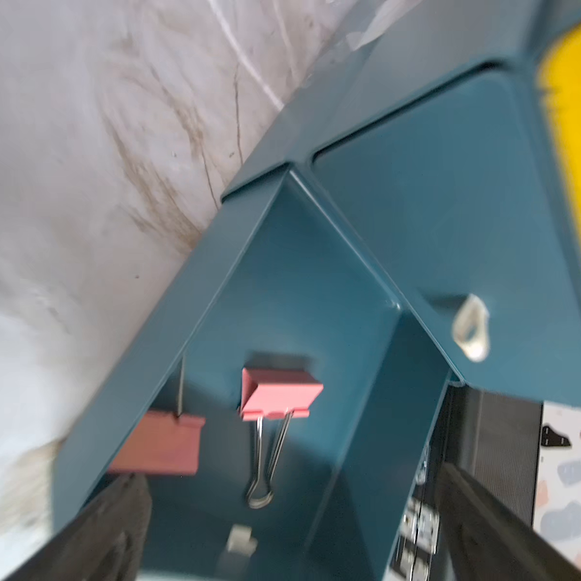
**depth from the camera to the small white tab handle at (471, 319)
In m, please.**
0.136

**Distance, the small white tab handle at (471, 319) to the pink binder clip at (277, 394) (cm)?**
10.9

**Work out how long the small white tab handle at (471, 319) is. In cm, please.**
2.6

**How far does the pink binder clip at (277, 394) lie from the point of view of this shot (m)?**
0.191

